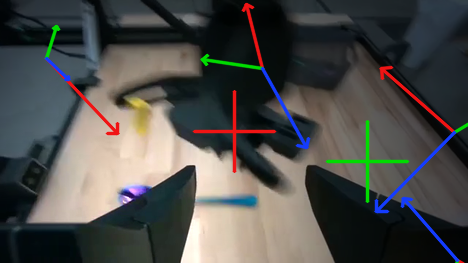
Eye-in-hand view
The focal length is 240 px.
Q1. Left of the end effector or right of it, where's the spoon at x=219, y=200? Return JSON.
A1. {"result": "left"}

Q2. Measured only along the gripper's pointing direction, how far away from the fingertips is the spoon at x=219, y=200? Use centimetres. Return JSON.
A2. {"result_cm": 21.1}

